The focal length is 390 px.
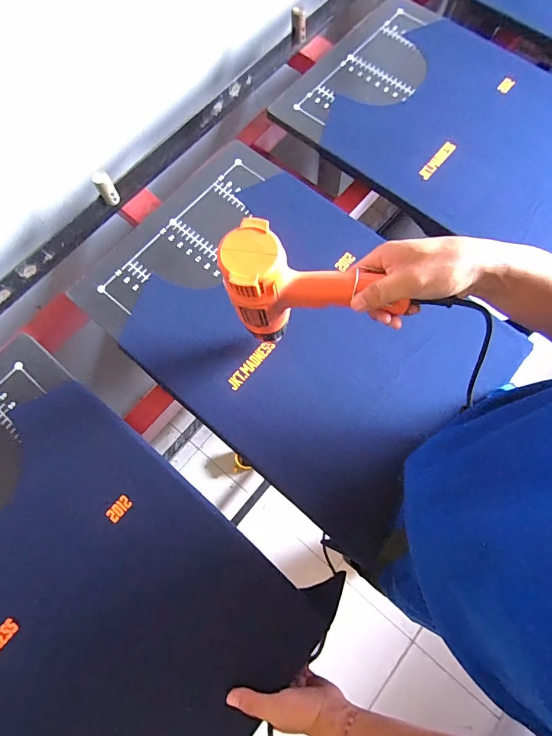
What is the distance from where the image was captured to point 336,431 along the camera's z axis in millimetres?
550

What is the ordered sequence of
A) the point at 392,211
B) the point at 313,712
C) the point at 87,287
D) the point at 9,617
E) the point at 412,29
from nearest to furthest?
the point at 313,712 → the point at 9,617 → the point at 87,287 → the point at 392,211 → the point at 412,29

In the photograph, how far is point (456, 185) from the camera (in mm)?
665

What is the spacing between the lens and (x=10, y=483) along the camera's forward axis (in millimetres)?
538

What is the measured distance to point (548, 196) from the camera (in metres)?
0.65

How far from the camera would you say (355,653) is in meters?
1.30

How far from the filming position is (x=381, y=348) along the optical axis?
576 mm

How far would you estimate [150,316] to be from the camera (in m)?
0.61

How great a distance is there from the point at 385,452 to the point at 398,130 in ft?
1.86

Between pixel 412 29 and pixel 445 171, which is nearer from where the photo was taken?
pixel 445 171

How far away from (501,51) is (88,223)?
0.84 meters

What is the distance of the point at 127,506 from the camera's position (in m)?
0.52

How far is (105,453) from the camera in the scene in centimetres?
54.7

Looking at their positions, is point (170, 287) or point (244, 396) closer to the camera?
point (244, 396)

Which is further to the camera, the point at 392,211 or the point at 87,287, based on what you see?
the point at 392,211

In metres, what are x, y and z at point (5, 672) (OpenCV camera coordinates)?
(-0.322, 0.362, 0.468)

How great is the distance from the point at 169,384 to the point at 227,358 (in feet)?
0.30

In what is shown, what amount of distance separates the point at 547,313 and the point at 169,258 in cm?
51.7

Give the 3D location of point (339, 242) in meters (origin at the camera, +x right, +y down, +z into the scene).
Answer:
(0.105, -0.207, 0.649)

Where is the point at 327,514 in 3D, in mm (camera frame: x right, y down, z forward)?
(68, 194, 520)

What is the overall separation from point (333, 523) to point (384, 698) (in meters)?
0.94

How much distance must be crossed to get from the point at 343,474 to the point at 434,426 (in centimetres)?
14.3

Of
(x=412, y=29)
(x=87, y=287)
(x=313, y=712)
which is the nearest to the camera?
(x=313, y=712)
